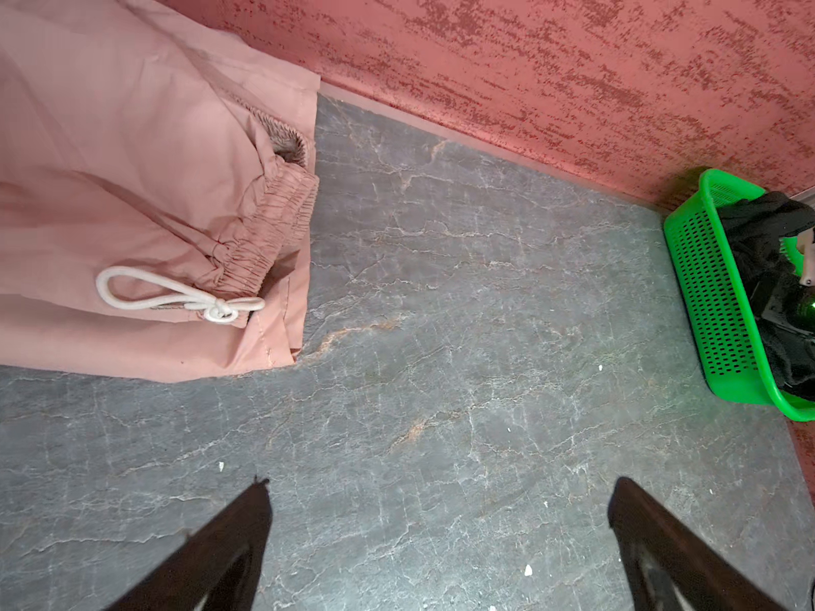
Measured from the camera, the white drawstring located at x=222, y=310 is 242 millimetres away.
The side offset from the fingertips to the white drawstring works out to 151 millimetres left.
